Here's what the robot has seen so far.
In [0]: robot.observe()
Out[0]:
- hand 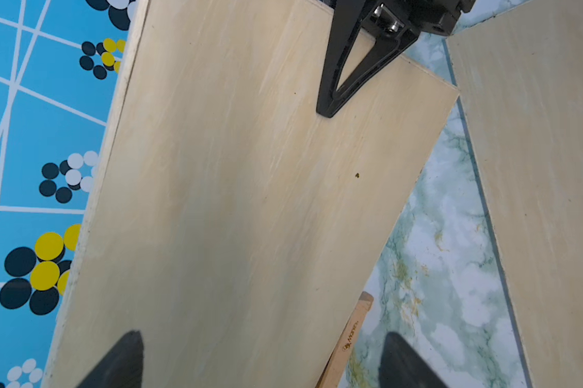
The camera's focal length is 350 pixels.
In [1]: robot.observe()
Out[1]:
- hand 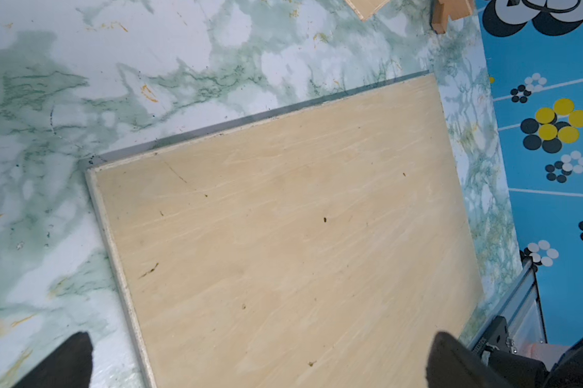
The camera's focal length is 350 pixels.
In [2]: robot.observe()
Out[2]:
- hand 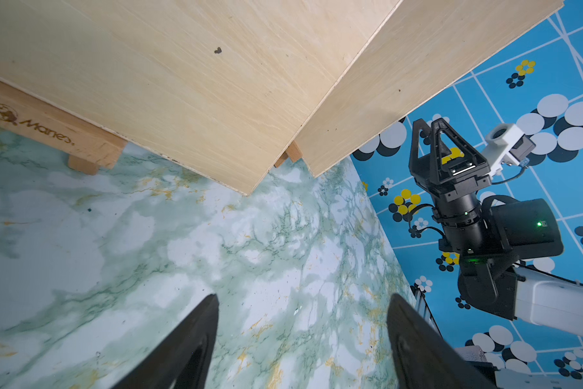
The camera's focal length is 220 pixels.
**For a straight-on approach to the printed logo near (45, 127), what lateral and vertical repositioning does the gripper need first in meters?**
0.174 meters left, then 0.052 meters up

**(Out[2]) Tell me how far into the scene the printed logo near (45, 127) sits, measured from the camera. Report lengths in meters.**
0.148 meters

